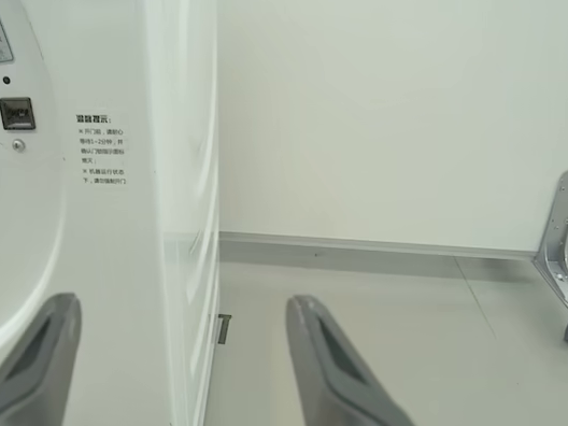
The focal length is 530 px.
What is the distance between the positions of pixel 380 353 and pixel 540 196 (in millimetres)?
367

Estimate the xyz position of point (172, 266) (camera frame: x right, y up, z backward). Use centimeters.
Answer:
(-8.1, -3.7, -38.1)

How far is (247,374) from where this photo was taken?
30.48 inches

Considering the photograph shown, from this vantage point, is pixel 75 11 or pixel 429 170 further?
pixel 429 170

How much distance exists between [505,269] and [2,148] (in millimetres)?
993

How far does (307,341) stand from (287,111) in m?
0.813

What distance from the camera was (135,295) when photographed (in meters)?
0.367

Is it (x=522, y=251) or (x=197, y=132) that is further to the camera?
(x=522, y=251)

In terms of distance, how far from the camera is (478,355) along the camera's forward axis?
2.852ft

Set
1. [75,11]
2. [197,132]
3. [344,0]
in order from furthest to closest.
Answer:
[344,0] > [197,132] > [75,11]

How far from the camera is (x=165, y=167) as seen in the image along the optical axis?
1.133ft

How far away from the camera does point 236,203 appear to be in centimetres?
96.6

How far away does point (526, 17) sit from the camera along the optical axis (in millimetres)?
849

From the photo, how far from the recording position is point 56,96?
1.004 ft

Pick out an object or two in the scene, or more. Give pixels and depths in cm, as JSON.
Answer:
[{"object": "white wheeled partition", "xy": [400, 58], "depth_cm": 86.8}]

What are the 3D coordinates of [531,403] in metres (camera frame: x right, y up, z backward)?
(0.335, -0.262, -0.777)

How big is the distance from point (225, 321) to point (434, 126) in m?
0.443

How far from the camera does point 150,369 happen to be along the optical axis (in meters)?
0.397
